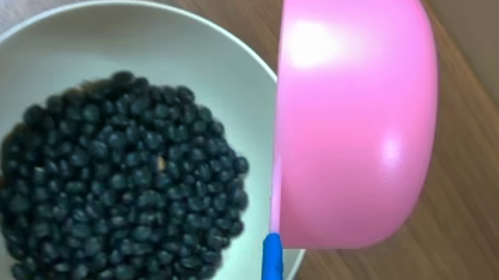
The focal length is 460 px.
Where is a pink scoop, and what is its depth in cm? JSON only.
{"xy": [356, 82], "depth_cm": 10.3}
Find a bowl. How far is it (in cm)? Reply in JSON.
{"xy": [87, 40], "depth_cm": 22.7}
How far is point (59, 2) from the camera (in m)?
0.302
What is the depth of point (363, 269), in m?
0.354
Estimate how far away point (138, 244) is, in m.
0.240
